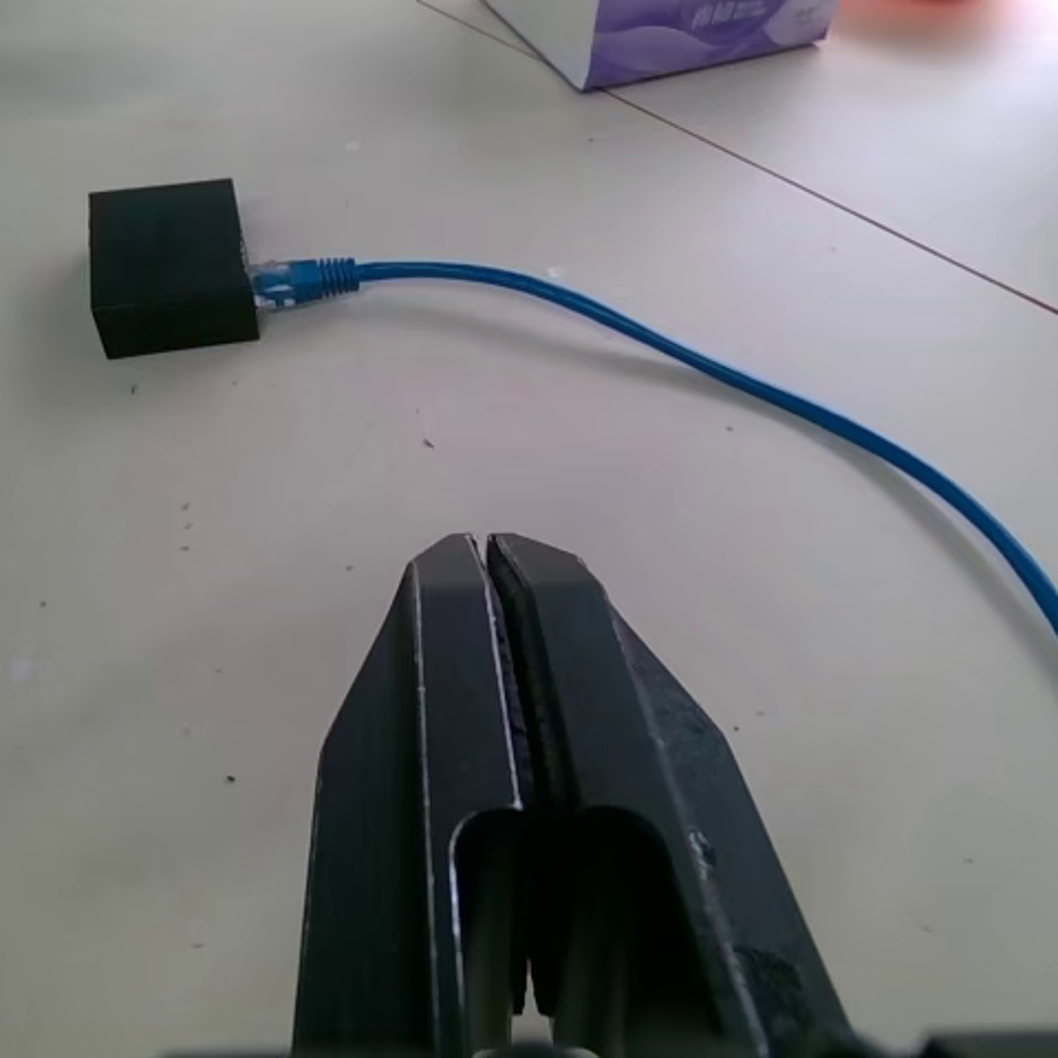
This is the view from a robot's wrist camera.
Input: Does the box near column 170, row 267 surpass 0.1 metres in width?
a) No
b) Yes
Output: a) No
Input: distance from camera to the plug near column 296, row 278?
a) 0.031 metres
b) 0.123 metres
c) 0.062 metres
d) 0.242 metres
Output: d) 0.242 metres
